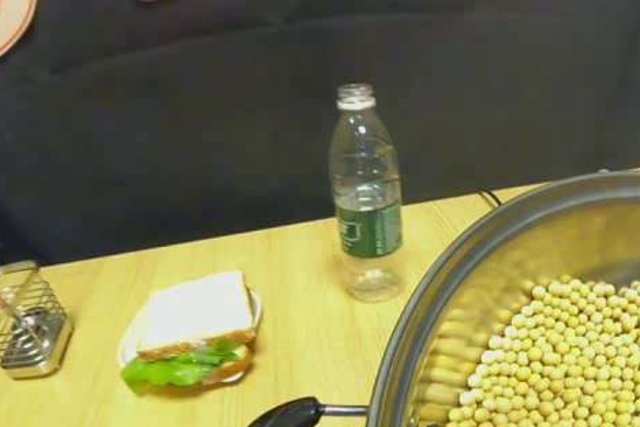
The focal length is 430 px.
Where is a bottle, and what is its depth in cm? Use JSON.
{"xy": [360, 156], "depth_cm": 32.0}
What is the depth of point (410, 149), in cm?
59.3
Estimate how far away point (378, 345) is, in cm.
34.2
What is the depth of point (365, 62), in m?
0.508
